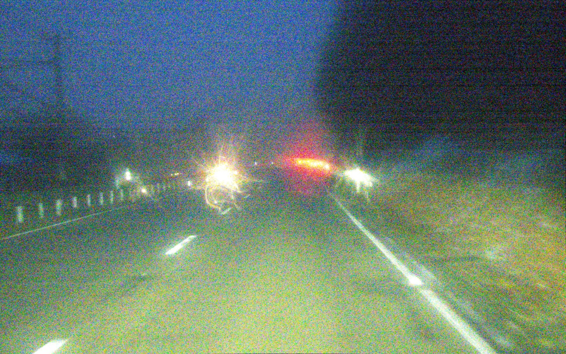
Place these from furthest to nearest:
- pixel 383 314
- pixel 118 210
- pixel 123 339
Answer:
1. pixel 118 210
2. pixel 383 314
3. pixel 123 339

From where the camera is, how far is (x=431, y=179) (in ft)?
97.9

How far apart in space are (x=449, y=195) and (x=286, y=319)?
1424 centimetres

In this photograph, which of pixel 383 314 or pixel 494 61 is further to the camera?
pixel 494 61

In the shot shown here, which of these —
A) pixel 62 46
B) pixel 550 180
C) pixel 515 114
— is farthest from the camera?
pixel 62 46

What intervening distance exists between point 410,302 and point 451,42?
37.6 metres

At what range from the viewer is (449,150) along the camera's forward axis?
35.4 m

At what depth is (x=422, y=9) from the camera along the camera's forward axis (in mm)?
47171

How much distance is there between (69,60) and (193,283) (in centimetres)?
2832

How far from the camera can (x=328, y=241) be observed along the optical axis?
61.9 feet

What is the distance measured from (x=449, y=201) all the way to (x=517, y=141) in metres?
3.37

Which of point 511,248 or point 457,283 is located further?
point 511,248

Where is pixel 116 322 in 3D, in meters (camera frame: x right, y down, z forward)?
(-1.53, 1.38, 9.42)

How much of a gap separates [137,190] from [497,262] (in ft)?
92.3

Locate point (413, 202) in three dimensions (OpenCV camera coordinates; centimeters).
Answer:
(350, 77, 2671)

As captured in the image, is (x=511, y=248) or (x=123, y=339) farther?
(x=511, y=248)

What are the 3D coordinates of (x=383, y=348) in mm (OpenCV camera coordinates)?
(842, 1433, 8315)

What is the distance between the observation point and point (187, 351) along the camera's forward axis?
26.5 feet

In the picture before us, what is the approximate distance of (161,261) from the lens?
15343 millimetres

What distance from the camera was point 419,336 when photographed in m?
8.83

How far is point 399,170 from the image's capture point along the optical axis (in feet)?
133

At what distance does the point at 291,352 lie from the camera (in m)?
8.03

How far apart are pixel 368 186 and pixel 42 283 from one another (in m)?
26.8
